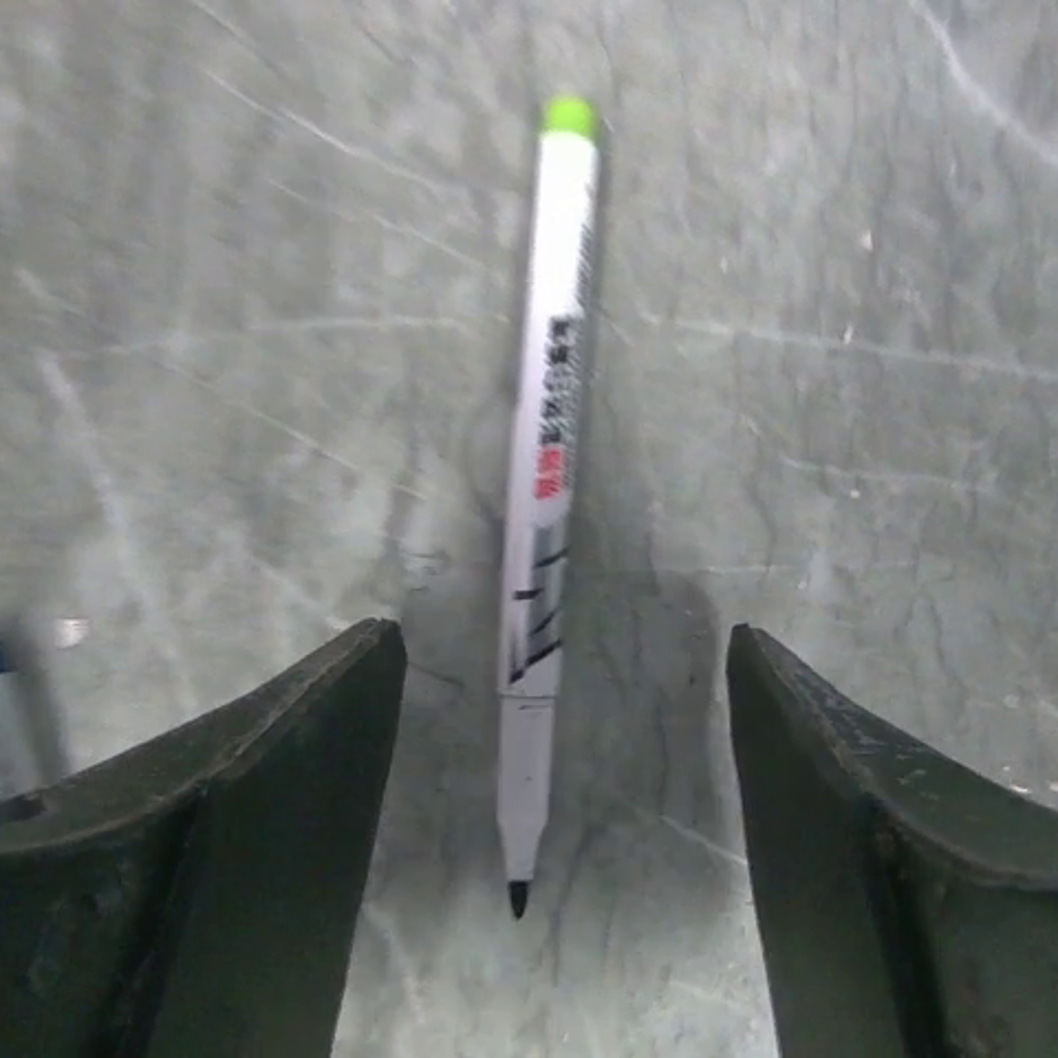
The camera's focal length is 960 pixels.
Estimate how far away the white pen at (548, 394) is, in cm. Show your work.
Actual size ≈ 13.3 cm
Edges: (509, 902), (571, 97)
Apparent size = sqrt((571 - 509)^2 + (902 - 97)^2) = 807 px
Distance from the camera = focal length * actual size / apparent size = 960 * 13.3 / 807 = 15.8 cm
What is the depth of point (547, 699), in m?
0.156
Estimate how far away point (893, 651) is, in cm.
16.6
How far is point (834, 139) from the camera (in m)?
0.174
